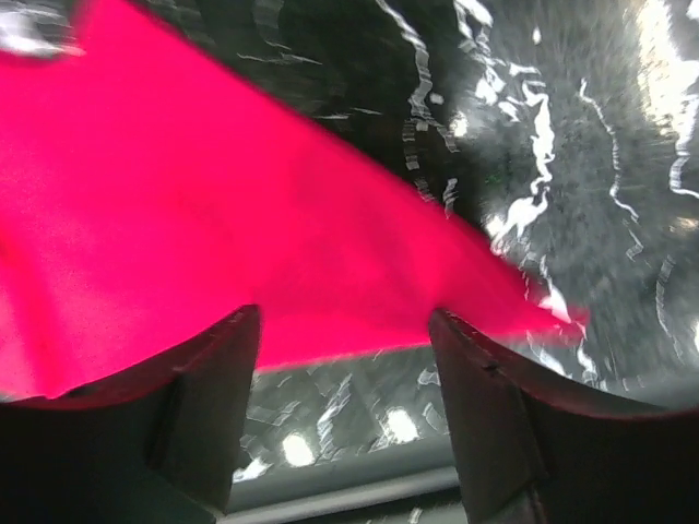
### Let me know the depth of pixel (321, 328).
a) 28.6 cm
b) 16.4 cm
b

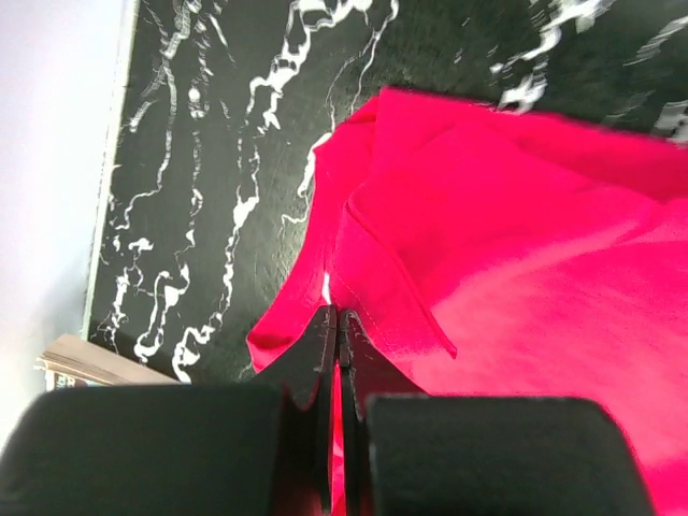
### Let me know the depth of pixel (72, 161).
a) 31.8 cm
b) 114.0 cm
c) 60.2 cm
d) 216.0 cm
a

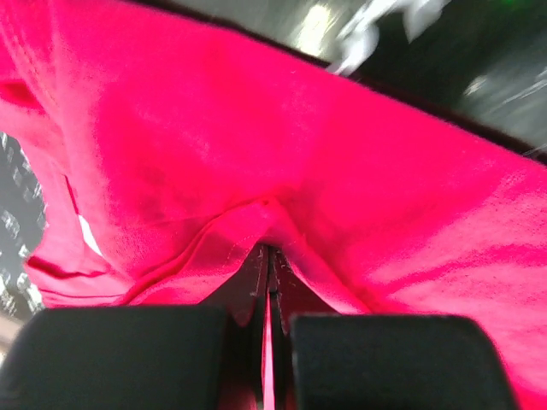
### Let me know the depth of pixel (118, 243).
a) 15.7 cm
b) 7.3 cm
a

